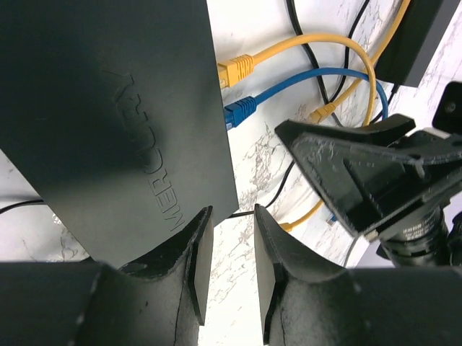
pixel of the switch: (x=107, y=123)
